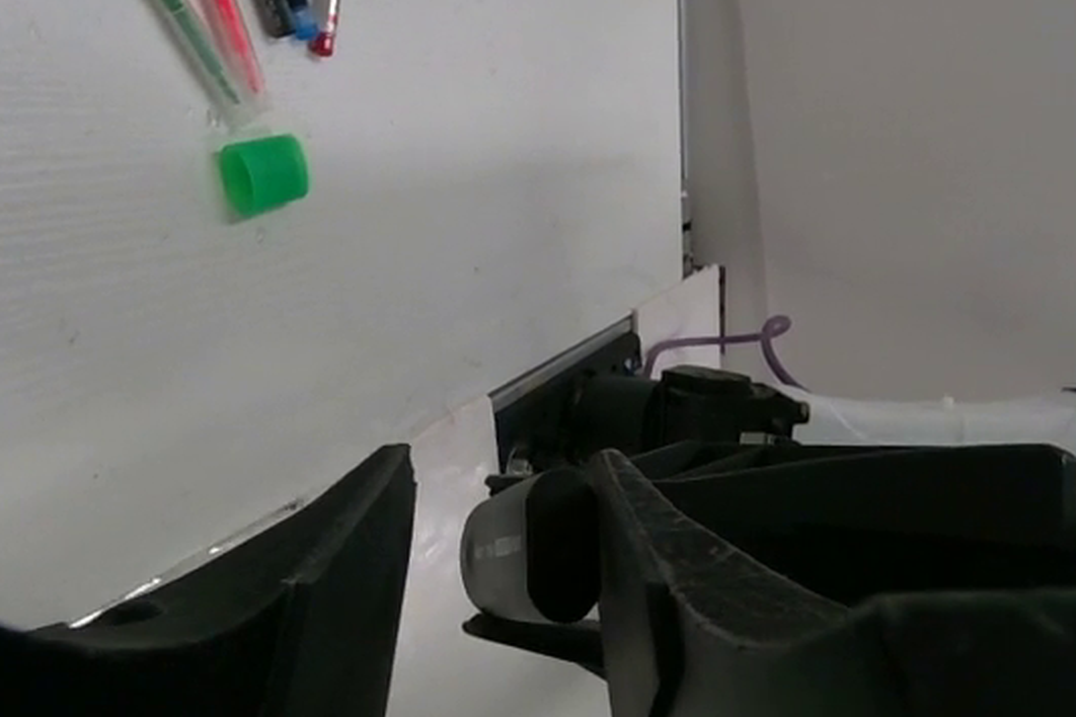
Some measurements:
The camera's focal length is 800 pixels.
[request] i wonder if the small green cap is wider than 4.5 centimeters
(yes/no)
[reply] no
[request] Guess how far the small green cap is from the lens. Tell me briefly.
[reply] From the viewpoint of this photo, the small green cap is 30 centimeters away.
